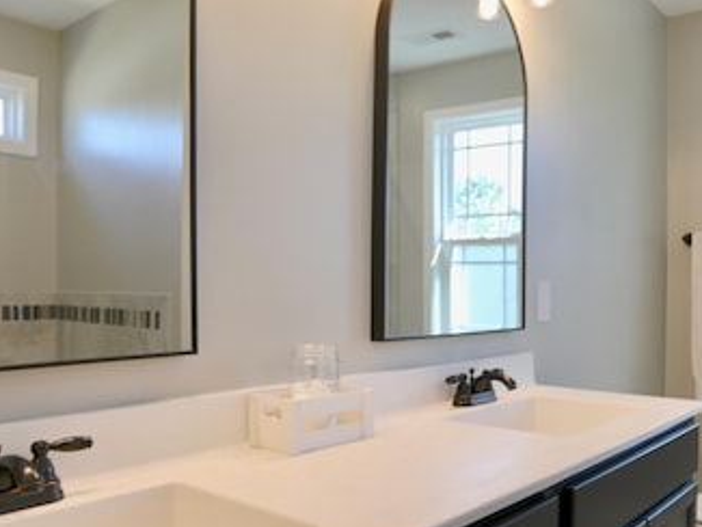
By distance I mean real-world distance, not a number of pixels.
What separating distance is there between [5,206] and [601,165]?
202 centimetres

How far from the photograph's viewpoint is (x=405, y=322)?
170 centimetres

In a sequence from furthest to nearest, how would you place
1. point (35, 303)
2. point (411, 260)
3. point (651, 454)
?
point (411, 260) > point (651, 454) > point (35, 303)

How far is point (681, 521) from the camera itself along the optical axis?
1.54 m

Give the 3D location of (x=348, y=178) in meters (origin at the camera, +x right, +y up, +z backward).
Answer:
(0.00, 0.19, -1.61)

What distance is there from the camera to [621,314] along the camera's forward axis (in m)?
2.61

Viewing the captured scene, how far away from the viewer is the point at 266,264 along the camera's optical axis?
1441mm

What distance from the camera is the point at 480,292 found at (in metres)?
1.93

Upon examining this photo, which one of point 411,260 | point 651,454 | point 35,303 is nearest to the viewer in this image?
point 35,303

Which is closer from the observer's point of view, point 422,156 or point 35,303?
point 35,303

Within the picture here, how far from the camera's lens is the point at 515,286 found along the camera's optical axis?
204 centimetres

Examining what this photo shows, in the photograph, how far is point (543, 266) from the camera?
7.14 ft

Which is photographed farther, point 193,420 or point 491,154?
point 491,154

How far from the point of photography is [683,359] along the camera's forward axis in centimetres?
291

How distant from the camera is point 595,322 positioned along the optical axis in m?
2.44

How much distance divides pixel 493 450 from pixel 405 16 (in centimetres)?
107

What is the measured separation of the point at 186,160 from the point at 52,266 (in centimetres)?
30

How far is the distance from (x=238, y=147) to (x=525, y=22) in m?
1.17

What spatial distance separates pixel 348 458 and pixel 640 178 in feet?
6.93

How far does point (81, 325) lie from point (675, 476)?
1.31 m

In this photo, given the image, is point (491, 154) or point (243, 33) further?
point (491, 154)

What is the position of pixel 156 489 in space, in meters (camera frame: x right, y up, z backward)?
(-0.29, -0.34, -1.08)

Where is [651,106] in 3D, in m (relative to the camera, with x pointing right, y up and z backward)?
(1.32, 0.69, -2.87)
